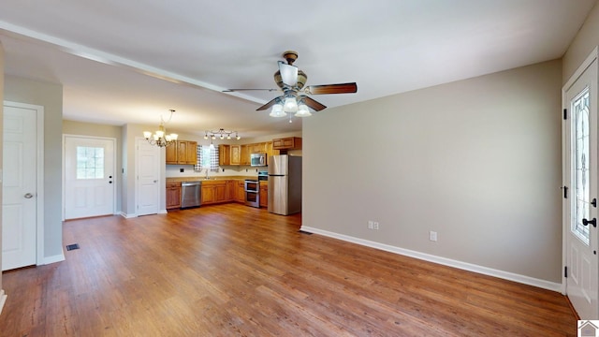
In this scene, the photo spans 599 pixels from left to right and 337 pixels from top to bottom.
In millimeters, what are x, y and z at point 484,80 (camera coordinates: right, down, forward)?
(2254, -1078, 2891)

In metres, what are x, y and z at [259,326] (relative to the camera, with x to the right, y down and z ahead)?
(-0.33, 1.29, 1.94)

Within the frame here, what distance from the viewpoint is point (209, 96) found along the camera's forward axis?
3727 mm

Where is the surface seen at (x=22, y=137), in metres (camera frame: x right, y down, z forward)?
(-3.51, -0.40, 3.01)

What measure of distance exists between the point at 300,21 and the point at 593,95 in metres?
2.25

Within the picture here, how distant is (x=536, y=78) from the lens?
2598mm

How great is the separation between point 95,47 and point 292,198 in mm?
5125

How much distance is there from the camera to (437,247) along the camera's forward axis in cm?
325

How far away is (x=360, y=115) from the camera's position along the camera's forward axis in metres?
4.00

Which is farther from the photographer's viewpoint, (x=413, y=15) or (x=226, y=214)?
(x=226, y=214)

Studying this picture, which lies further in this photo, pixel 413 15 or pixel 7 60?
pixel 7 60

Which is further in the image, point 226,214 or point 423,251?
point 226,214

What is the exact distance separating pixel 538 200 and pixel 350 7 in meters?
2.86

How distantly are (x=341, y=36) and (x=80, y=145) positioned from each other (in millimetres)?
6822

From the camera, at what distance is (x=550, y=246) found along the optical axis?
254 centimetres

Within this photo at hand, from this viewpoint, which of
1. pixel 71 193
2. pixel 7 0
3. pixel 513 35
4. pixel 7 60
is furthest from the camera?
pixel 71 193

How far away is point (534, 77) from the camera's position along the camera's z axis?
8.55ft

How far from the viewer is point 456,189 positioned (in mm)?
3104

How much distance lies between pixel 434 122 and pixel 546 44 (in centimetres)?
126

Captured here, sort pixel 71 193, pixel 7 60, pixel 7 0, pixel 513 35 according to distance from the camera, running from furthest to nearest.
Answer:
pixel 71 193, pixel 7 60, pixel 513 35, pixel 7 0

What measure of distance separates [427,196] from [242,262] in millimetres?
2719

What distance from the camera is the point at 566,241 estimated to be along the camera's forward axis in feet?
7.74

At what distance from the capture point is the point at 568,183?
7.54 feet
